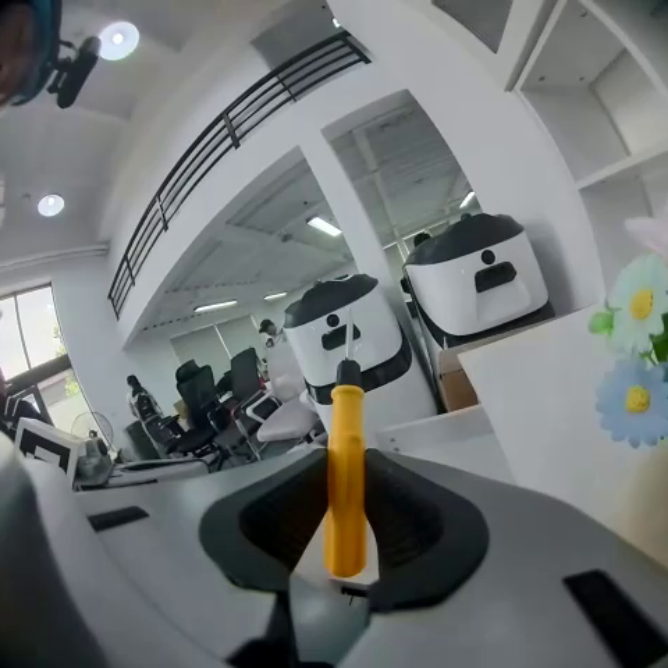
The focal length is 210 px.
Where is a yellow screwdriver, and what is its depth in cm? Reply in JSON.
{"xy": [345, 465], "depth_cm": 10.1}
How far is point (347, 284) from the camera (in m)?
0.868
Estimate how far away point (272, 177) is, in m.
1.577
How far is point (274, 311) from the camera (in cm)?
443.3
